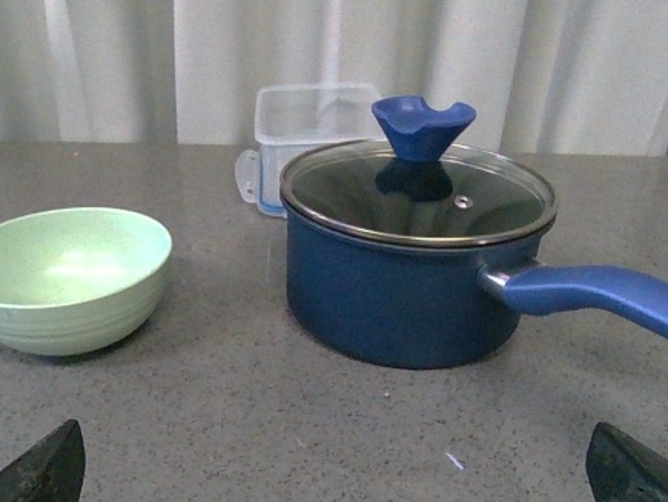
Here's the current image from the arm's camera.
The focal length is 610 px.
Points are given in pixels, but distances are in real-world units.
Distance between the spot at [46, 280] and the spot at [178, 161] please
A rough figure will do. approximately 31 cm
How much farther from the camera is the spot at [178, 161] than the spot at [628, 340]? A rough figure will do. approximately 28 cm
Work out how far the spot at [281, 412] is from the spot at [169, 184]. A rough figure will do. approximately 37 cm
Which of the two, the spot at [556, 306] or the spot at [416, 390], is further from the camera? the spot at [416, 390]
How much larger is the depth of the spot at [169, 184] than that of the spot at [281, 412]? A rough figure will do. approximately 30 cm
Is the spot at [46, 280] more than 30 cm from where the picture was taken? yes
